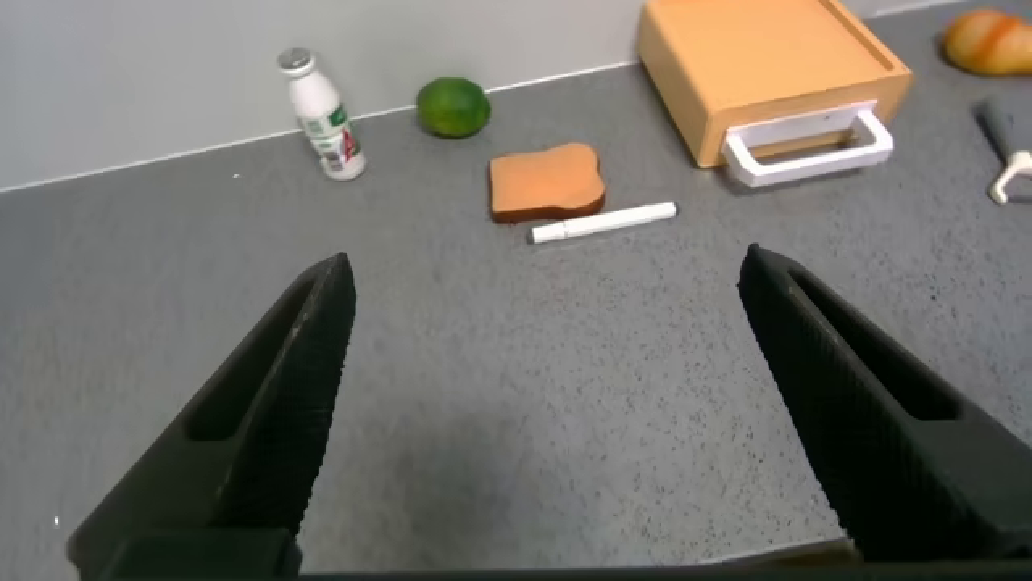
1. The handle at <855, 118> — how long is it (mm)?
152
